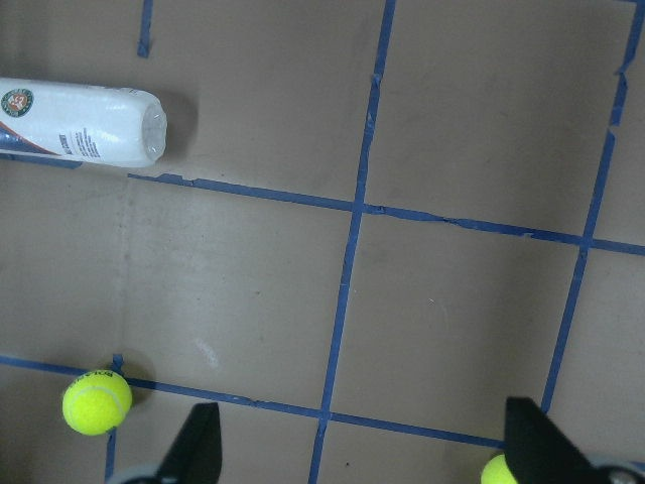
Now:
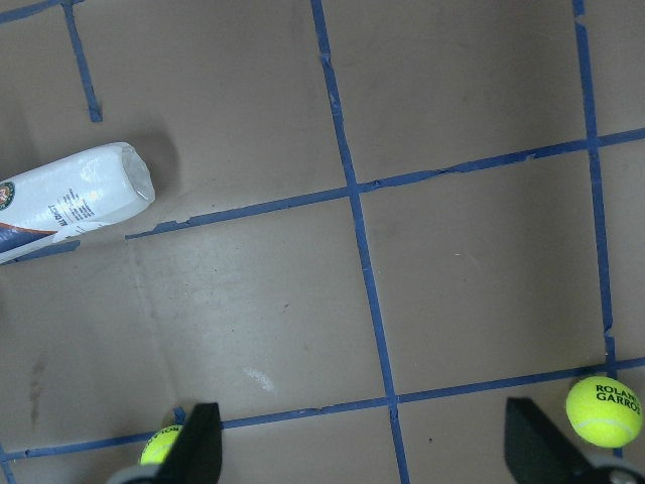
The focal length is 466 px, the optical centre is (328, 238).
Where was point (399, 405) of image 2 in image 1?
[329, 422]
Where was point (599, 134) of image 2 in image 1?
[594, 236]
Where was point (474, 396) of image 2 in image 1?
[401, 436]
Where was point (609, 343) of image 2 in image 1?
hidden
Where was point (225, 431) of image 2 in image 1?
[156, 392]
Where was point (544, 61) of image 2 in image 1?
[569, 153]
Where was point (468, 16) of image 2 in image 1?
[516, 89]
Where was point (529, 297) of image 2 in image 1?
[482, 362]
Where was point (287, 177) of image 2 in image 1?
[302, 174]
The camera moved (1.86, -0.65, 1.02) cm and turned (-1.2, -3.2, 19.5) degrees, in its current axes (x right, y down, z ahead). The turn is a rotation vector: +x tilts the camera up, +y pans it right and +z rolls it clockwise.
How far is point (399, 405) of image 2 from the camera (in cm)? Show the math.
Same point in image 1: (329, 422)
Lens distortion: small
Without the rotation = (329, 422) rotated by (1.2, 3.2, -19.5) degrees = (414, 397)
Disparity in x = 414 - 399 = 15 px
Pixels from centre = 414 - 328 = 86 px
Depth = (focal length * move right - pixels from centre * move ahead) / disparity = (466 * 1.86 - 86 * 1.02) / 15 = (866.76 - 87.72) / 15 = 779.04 / 15 = 51.9 cm
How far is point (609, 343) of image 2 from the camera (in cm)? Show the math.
Same point in image 1: hidden, so can't triangulate
Depth: about 49.6 cm
